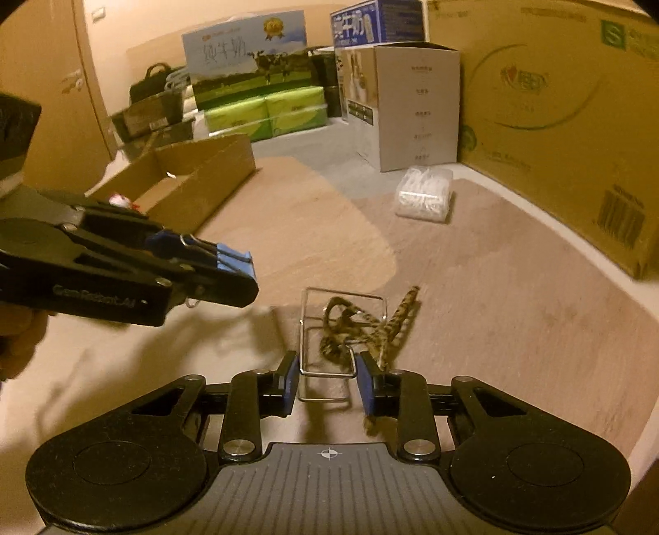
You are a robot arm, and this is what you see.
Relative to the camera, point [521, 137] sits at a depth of 292 mm.
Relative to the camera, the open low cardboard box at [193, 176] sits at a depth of 319 mm.
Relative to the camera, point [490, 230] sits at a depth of 285 mm.
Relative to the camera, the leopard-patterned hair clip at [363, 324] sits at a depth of 201 mm.
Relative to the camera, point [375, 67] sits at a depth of 307 mm.
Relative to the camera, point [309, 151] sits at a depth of 504 mm.
